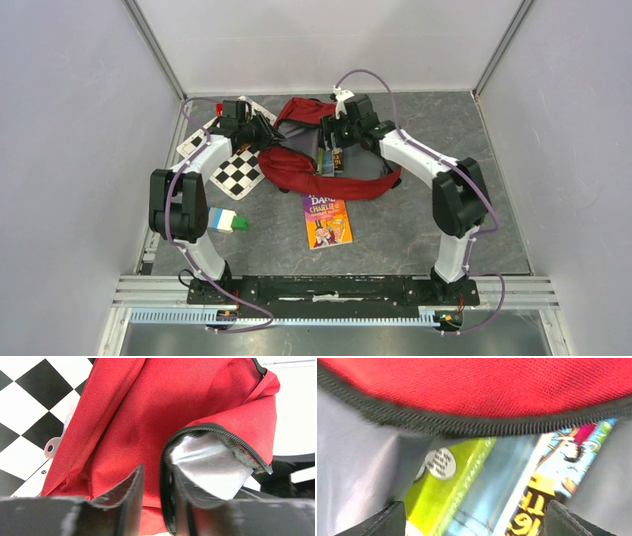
Q1. Less than 500 millimeters between the lens and the blue book seen at (494, 506)? (yes/no)
A1. Yes

Q2. Is it the spot at (539, 523) or the spot at (357, 464) that's farther from the camera?
A2. The spot at (539, 523)

Q3. Along the viewing direction, how far away is the green book seen at (446, 489) in mm?
A3. About 211 millimeters

Q4. How much more distant than the spot at (401, 421) is the spot at (346, 526) in mm?
A4. About 26 millimeters

Q5. Work out how far the spot at (443, 528) is from the camera's viewpoint. (Unit: mm)
A5. About 217 millimeters

